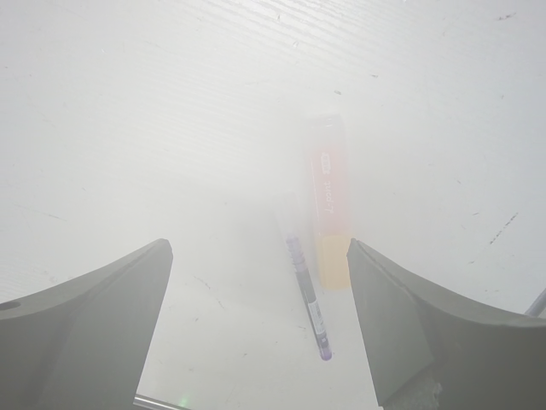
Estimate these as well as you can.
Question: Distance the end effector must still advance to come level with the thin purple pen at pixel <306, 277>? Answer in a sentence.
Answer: Only counting the approach direction, the thin purple pen at pixel <306, 277> is forward of the fingertip plane by 3.0 centimeters.

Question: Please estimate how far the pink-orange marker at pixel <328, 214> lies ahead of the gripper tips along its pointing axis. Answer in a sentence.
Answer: Along the tool axis, the pink-orange marker at pixel <328, 214> sits beyond the tool tip by 4.8 centimeters.

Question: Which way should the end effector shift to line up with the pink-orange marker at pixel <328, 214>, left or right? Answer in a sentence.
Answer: Aligning the TCP with the pink-orange marker at pixel <328, 214> requires a shift to the right.

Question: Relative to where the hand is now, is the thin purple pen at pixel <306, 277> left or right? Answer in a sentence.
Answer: The lateral correction needed for the thin purple pen at pixel <306, 277> is to the right.

